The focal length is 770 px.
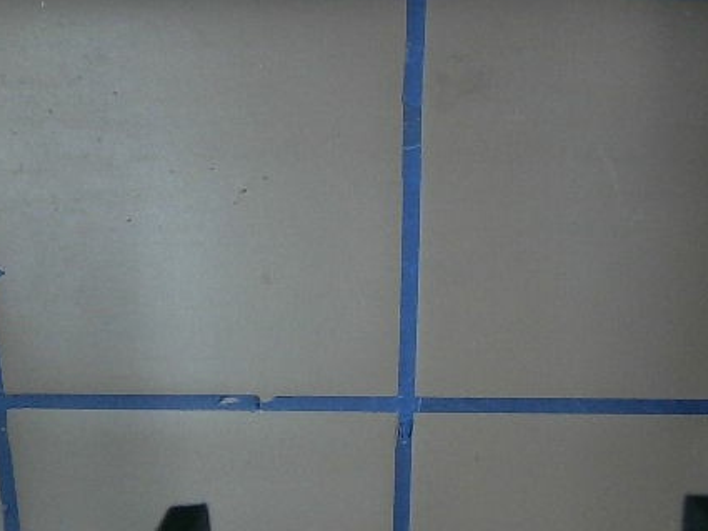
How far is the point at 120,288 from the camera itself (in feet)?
1.49

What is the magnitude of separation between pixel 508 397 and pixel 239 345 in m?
0.17

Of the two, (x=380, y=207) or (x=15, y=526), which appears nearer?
(x=380, y=207)

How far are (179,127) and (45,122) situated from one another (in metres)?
0.07

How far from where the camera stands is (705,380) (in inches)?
18.04

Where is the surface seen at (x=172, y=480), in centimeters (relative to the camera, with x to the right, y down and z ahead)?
(-11.3, 13.4, 49.1)

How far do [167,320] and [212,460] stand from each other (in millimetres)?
95

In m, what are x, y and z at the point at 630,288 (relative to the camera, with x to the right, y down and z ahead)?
(0.161, 0.014, 0.443)

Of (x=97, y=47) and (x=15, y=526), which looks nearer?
(x=97, y=47)

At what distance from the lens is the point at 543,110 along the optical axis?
1.363 ft

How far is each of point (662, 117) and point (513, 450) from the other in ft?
0.71

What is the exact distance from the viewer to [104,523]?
50.2 cm

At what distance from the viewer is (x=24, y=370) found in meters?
0.47

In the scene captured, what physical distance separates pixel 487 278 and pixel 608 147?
10.0cm

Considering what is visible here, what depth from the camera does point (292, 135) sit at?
425 millimetres

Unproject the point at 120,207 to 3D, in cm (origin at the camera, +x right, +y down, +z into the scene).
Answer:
(-13.2, -3.3, 44.1)

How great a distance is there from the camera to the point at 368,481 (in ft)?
1.59

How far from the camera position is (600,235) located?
43.5 centimetres

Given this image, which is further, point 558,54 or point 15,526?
point 15,526

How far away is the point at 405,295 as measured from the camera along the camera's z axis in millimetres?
450

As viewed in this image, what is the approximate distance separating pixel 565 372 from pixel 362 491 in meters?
0.15
